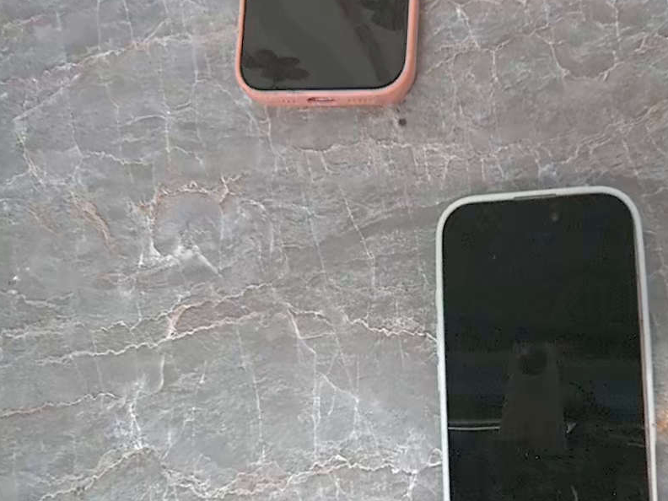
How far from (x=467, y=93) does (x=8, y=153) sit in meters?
0.21

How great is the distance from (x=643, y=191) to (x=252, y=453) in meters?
0.18

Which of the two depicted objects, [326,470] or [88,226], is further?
[88,226]

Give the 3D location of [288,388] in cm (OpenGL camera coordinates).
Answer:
(-1.7, -5.2, -23.1)

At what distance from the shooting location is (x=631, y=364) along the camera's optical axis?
0.18 m

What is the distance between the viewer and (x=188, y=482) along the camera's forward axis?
0.775ft

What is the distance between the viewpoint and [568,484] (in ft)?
0.60

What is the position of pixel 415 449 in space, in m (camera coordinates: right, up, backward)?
(0.032, -0.071, -0.212)

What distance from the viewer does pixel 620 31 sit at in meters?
0.22

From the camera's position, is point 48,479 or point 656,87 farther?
point 48,479

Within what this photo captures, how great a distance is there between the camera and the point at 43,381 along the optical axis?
265mm

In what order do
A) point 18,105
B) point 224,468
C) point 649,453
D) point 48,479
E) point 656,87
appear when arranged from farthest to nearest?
1. point 18,105
2. point 48,479
3. point 224,468
4. point 656,87
5. point 649,453

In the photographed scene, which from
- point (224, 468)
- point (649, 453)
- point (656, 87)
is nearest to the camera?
point (649, 453)

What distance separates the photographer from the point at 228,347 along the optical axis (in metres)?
0.24

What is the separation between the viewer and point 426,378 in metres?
0.22

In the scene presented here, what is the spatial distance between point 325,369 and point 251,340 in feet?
0.11

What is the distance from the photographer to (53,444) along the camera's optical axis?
25.8 centimetres

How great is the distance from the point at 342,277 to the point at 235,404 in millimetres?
64

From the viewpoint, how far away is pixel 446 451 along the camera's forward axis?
0.652 feet

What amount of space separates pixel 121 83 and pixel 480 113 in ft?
0.52

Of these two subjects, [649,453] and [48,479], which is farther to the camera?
[48,479]

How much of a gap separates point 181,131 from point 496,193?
13.7 cm

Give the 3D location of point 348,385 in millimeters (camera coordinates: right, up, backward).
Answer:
(7, -50, -224)
